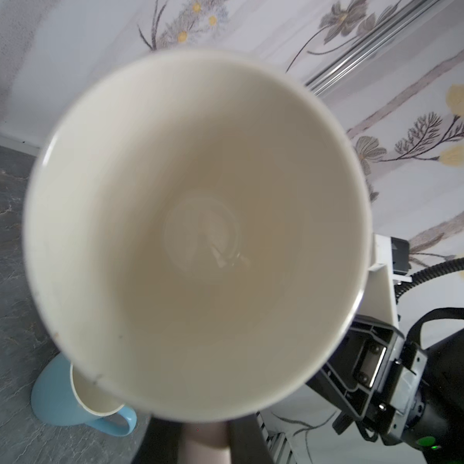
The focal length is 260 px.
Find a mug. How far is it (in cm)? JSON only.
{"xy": [67, 401], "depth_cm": 25.4}
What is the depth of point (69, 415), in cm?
26.3
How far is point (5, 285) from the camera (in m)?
0.34
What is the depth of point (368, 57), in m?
0.67
